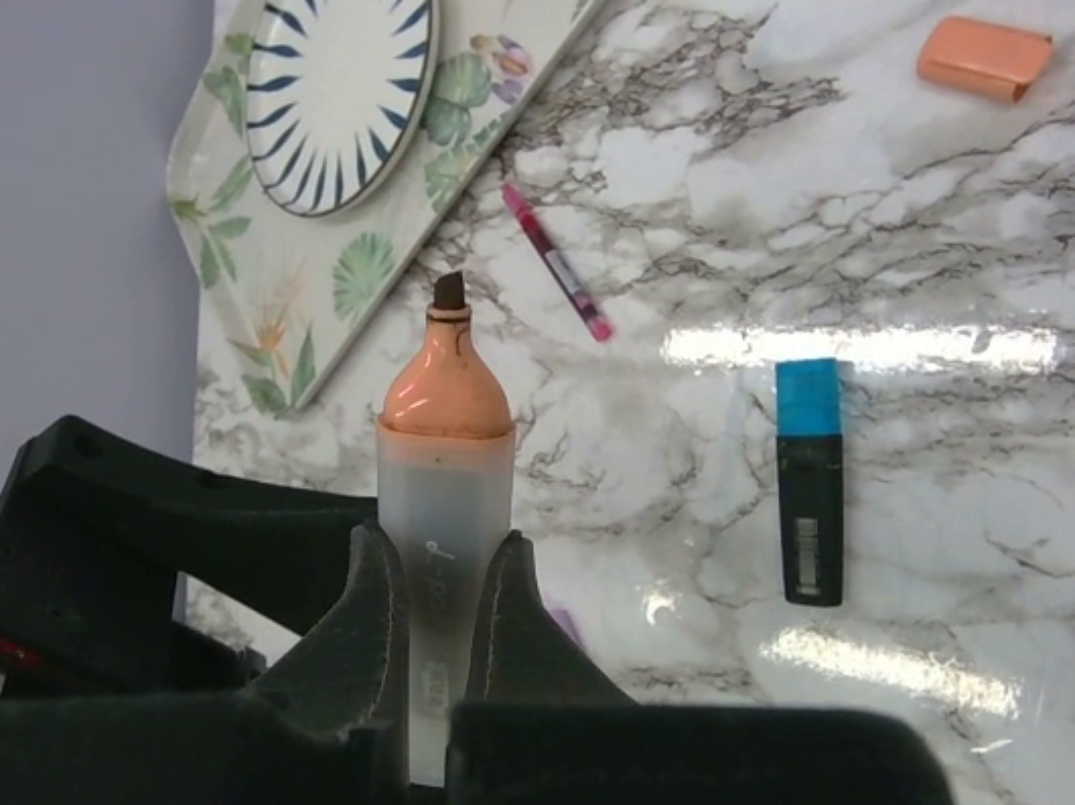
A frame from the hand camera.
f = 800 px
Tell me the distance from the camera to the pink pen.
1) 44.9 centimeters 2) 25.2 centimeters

1

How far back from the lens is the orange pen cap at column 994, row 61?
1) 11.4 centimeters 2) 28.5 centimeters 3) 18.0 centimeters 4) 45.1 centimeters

2

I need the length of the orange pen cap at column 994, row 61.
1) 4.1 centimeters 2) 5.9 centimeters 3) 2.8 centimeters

1

